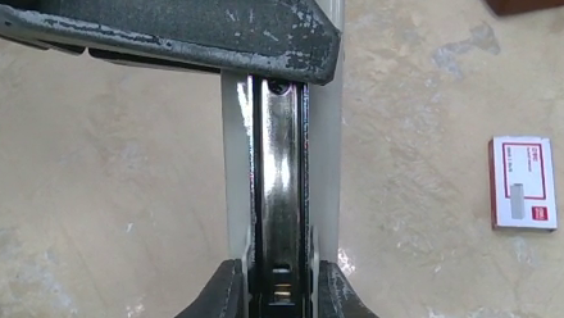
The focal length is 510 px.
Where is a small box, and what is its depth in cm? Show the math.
Location: (522, 172)
Opposite edges: (492, 184), (553, 182)
Size in the image = sqrt((553 - 492)**2 + (184 - 182)**2) = 61 px
Real size ~ 4.1 cm
Depth = focal length * real size / size in the image = 510 * 4.1 / 61 = 34.3 cm
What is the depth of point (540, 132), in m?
0.368
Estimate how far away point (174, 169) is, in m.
0.400
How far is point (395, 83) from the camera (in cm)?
39.8
